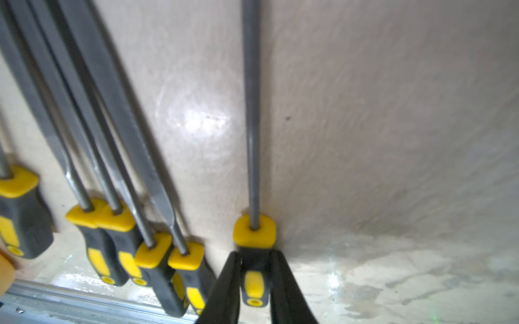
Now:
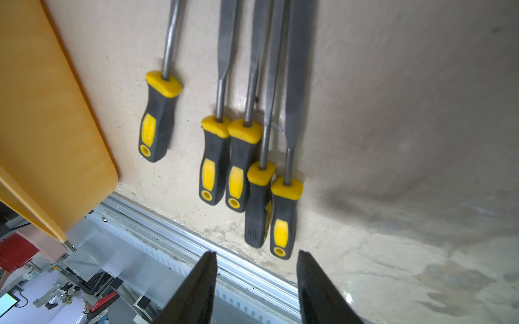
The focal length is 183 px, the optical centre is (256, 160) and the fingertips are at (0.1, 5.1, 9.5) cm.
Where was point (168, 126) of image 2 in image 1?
[35, 219]
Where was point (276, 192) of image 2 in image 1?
[175, 266]
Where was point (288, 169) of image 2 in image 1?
[179, 242]
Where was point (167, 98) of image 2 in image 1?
[16, 197]
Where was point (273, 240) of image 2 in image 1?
[193, 305]
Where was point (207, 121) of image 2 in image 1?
[71, 215]
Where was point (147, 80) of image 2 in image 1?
out of view
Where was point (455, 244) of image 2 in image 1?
[343, 270]
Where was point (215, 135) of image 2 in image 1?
[86, 227]
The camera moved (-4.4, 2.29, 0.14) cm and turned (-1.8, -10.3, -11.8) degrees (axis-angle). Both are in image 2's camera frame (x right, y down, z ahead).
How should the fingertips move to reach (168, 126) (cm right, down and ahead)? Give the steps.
Match in image 1: (35, 219)
Lens distortion: small
Corrected for the turn = (35, 219) rotated by (1.8, 10.3, 11.8) degrees = (98, 168)
Shift in x = 98 − 168 = -70 px
Pixels from centre = 98 − 256 = -158 px
Depth = (focal length × move right − pixels from centre × move ahead) ÷ shift = (183 × (-4.4) − (-158) × 0.14) ÷ (-70) = (-805.2 − (-22.12)) ÷ (-70) = -783.08 ÷ (-70) = 11.2 cm
Right of the camera = (x − centre x) × depth ÷ focal length = (168 − 256) × 11.2 ÷ 183 = -5.4 cm
Down from the camera = (y − centre y) × depth ÷ focal length = (126 − 160) × 11.2 ÷ 183 = -2.1 cm
From the fingertips = (right, down, depth) − fingertips = (-5.4, -2.1, 11.2) − (0.1, 5.1, 9.5) = (-5.5, -7.2, 1.7) cm
Would the fingertips close on that exact spot? no
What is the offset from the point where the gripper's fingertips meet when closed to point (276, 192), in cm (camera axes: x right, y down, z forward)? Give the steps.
Match in image 1: (175, 266)
Lens distortion: small
Corrected for the turn = (175, 266) rotated by (1.8, 10.3, 11.8) degrees = (195, 238)
Shift in x = 195 − 276 = -81 px
Pixels from centre = 195 − 256 = -61 px
Depth = (focal length × move right − pixels from centre × move ahead) ÷ shift = (183 × (-4.4) − (-61) × 0.14) ÷ (-81) = (-805.2 − (-8.54)) ÷ (-81) = -796.66 ÷ (-81) = 9.8 cm
Right of the camera = (x − centre x) × depth ÷ focal length = (276 − 256) × 9.8 ÷ 183 = 1.1 cm
Down from the camera = (y − centre y) × depth ÷ focal length = (192 − 160) × 9.8 ÷ 183 = 1.7 cm
From the fingertips = (right, down, depth) − fingertips = (1.1, 1.7, 9.8) − (0.1, 5.1, 9.5) = (1.0, -3.4, 0.3) cm
Would the fingertips close on that exact spot? no
